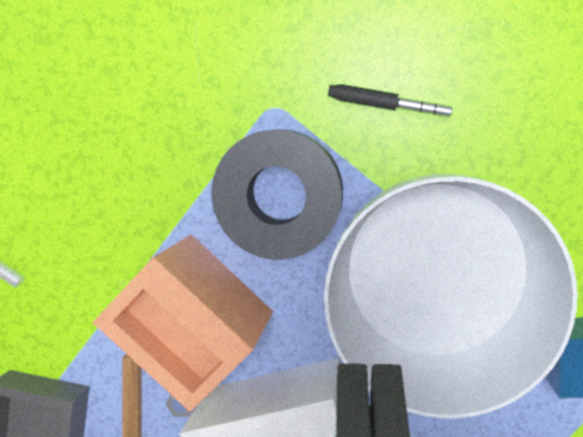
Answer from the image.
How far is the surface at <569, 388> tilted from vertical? 90°
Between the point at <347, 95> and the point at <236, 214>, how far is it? 3.5 inches
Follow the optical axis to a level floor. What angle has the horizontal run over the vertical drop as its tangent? 13°
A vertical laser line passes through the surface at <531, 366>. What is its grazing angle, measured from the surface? 1°
